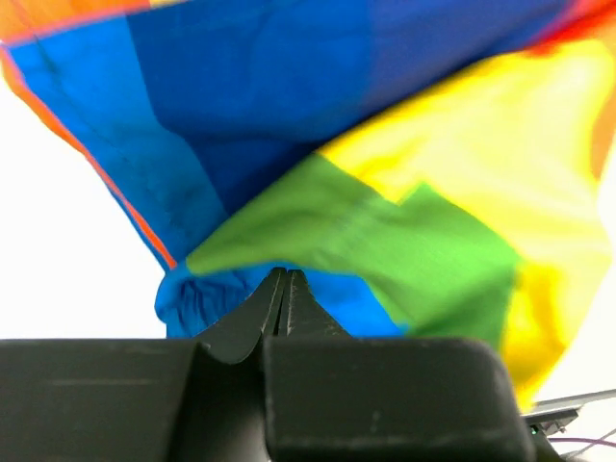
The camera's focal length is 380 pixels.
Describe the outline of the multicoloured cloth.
Irregular, with folds

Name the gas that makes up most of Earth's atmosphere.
Nitrogen

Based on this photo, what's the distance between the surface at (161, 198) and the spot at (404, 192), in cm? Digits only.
9.8

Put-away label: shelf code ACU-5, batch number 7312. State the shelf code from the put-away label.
ACU-5

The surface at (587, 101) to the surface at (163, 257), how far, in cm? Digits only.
18.5

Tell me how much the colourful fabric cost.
I can't tell the fabric's price from a photo.

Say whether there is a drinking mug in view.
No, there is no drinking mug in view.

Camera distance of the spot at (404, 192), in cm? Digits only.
13.9

